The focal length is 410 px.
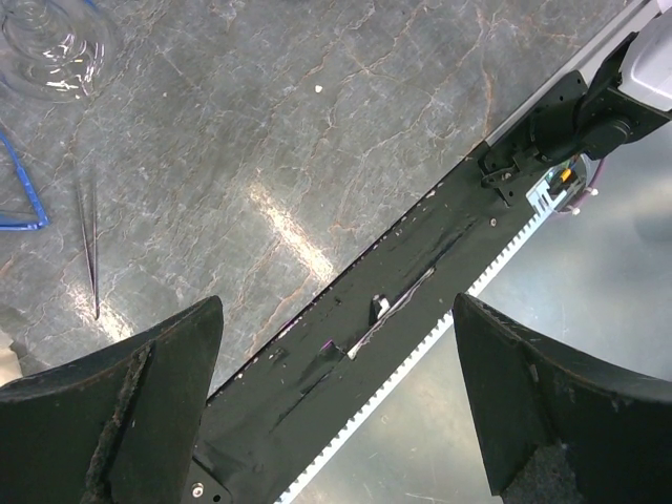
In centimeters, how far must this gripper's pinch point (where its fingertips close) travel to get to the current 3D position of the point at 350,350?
26.7

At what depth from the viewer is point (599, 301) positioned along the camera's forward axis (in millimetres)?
547

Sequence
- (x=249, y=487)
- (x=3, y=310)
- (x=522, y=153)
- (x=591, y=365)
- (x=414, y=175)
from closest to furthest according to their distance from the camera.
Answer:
(x=591, y=365), (x=3, y=310), (x=249, y=487), (x=414, y=175), (x=522, y=153)

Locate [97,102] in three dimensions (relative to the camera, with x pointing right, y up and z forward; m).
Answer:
(-0.191, 0.118, 0.317)

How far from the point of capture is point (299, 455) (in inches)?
15.25

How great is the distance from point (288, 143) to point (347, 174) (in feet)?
0.211

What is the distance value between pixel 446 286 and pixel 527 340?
35.7 centimetres

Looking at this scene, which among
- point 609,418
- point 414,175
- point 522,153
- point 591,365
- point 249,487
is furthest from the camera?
point 522,153

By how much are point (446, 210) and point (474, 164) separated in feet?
0.214

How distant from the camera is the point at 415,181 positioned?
1.419 ft

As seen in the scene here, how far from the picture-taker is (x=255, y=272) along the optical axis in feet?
1.213

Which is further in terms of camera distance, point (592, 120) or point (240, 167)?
point (592, 120)

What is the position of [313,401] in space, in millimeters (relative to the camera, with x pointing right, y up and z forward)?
(-27, -141, 391)

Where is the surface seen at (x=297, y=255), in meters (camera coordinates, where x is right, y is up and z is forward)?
(-0.041, -0.002, 0.385)

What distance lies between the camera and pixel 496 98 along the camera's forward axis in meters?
0.472

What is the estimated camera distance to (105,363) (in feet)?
0.280

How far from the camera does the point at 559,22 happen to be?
1.670 ft

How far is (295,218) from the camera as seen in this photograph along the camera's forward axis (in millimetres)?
383

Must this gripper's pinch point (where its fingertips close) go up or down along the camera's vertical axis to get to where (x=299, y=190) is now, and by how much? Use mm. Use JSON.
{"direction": "up", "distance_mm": 77}

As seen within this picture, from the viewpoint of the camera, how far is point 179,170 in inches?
13.46

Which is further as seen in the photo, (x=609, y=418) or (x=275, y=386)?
(x=275, y=386)

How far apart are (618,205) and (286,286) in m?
0.477

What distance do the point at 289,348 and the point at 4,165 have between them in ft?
0.862

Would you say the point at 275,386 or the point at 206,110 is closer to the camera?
the point at 206,110

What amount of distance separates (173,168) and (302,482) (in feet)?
1.019

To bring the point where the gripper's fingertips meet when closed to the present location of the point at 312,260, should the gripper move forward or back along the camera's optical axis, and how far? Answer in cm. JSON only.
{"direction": "forward", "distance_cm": 24.1}

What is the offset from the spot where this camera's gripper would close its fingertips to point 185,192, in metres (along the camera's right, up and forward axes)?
(-0.130, 0.070, 0.195)
